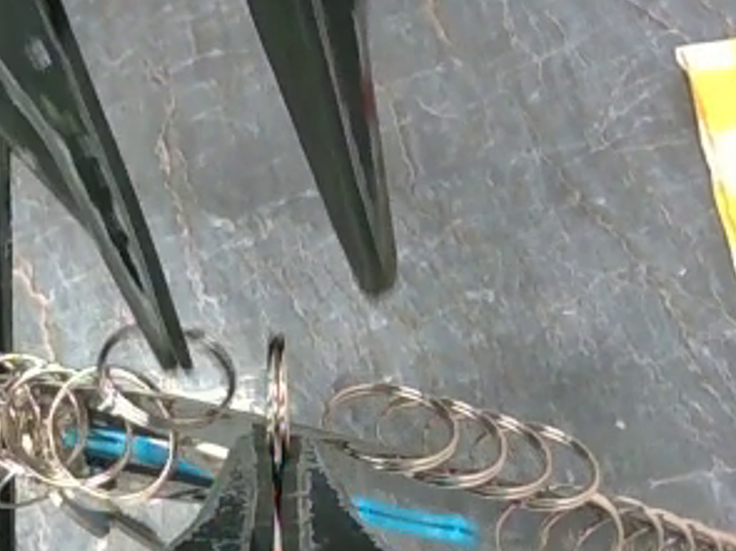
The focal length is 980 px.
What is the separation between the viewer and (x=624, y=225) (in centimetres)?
37.2

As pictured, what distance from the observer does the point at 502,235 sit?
14.65 inches

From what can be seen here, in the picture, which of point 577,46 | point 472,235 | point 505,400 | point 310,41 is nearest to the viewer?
point 310,41

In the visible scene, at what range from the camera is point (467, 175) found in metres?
0.38

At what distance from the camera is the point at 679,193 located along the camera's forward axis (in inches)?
14.81

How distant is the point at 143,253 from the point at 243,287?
226 mm

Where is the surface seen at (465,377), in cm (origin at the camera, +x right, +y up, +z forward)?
(3.4, -3.7, 35.2)

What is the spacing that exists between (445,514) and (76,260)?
0.17 metres

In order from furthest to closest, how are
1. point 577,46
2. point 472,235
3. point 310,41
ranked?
point 577,46 > point 472,235 > point 310,41

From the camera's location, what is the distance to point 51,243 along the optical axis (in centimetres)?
37.7

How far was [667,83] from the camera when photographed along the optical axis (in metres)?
0.39

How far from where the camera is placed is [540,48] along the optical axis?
1.319ft

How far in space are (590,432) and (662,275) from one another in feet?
0.21

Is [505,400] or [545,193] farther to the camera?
[545,193]

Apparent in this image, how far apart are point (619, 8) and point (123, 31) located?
205mm

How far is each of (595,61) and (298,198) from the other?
13.0 cm

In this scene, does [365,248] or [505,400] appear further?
[505,400]

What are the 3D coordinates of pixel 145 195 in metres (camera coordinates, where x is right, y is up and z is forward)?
(-0.088, 0.031, 0.383)

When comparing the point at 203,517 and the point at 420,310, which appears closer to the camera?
the point at 203,517

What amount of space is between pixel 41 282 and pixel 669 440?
0.24 m

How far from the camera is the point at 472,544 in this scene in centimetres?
33.0

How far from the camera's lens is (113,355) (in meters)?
0.36

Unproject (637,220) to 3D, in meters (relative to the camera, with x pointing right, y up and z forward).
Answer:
(0.100, 0.020, 0.372)
